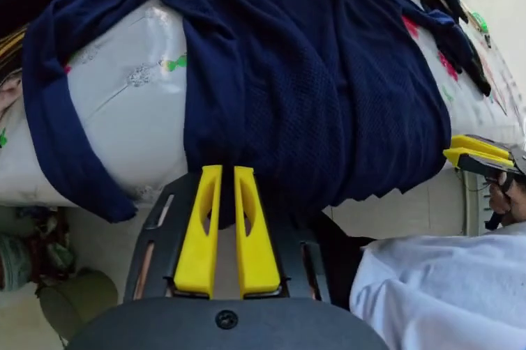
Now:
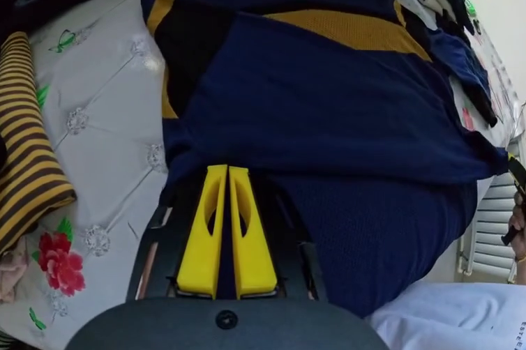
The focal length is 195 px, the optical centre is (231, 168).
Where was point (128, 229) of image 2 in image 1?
[114, 43]
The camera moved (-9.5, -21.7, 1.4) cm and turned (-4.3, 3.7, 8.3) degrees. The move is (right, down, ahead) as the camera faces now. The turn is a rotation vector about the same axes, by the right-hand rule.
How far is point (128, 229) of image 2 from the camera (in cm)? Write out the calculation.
In image 1: (114, 43)
Lens distortion: too large to triangulate
Depth by eye ≈ 16.7 cm
